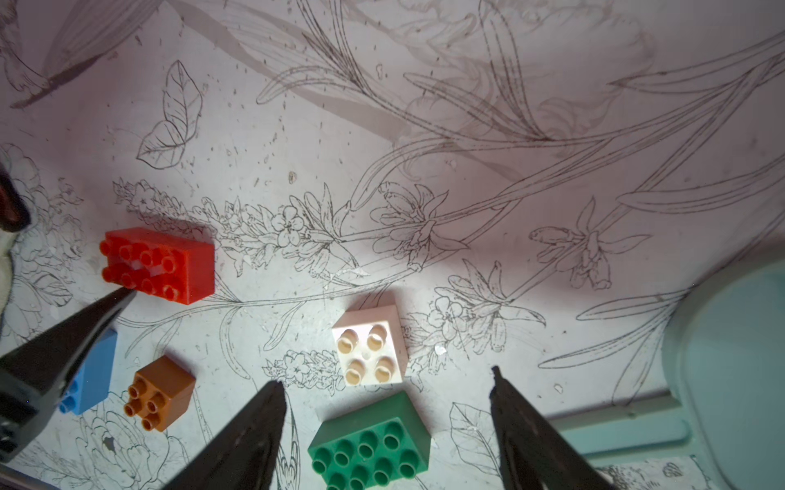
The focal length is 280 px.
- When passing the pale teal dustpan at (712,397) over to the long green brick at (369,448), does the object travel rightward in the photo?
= no
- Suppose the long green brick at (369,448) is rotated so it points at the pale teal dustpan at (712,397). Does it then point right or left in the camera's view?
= right
